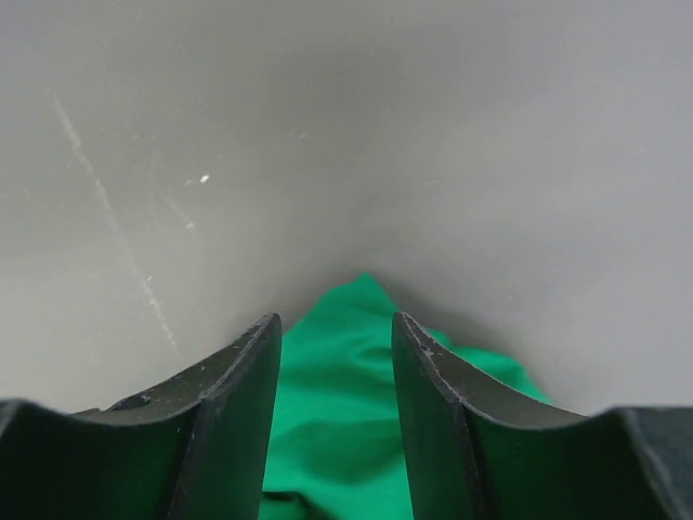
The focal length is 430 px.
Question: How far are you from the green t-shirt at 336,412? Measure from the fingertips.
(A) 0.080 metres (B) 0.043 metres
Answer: (A) 0.080 metres

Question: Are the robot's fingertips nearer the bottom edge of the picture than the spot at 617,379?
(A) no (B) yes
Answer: (A) no

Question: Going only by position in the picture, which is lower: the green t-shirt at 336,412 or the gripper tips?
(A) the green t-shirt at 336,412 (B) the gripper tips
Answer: (A) the green t-shirt at 336,412

